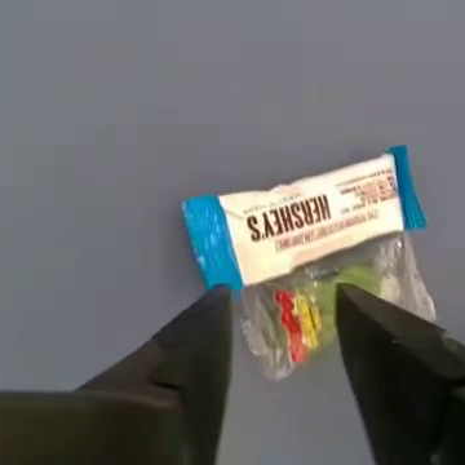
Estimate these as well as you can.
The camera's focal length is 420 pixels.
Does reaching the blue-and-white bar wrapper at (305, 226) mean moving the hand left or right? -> Right for the blue-and-white bar wrapper at (305, 226).
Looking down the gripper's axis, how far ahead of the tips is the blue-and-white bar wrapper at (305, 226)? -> Estimated 4 centimetres.
